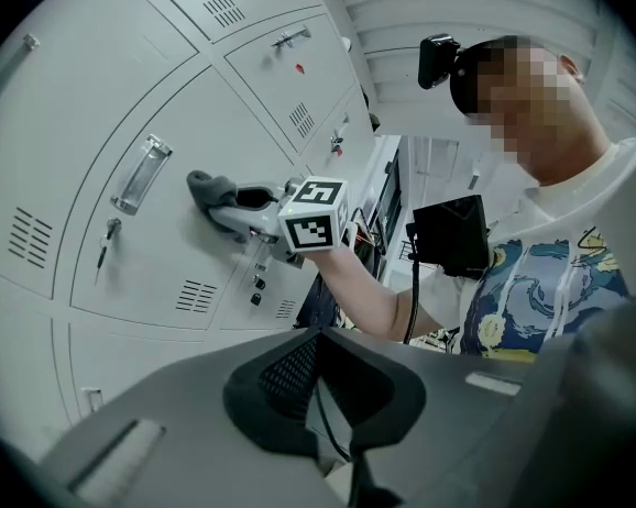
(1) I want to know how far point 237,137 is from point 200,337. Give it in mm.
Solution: The distance is about 402 mm.
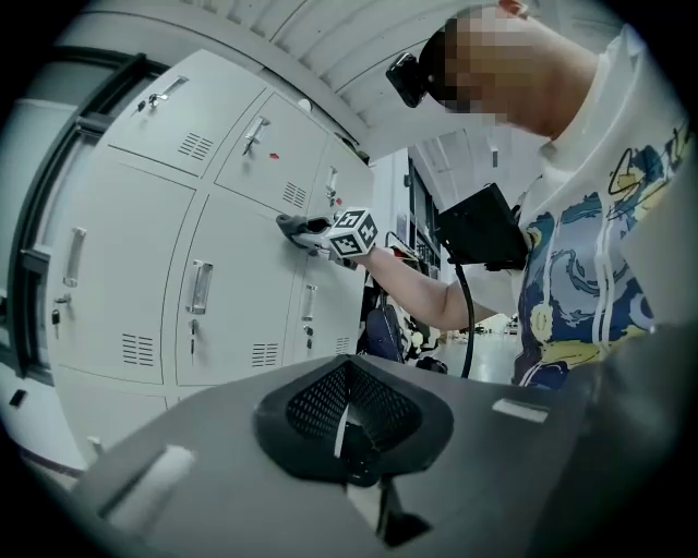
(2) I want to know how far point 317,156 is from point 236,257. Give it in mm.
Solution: The distance is about 456 mm.
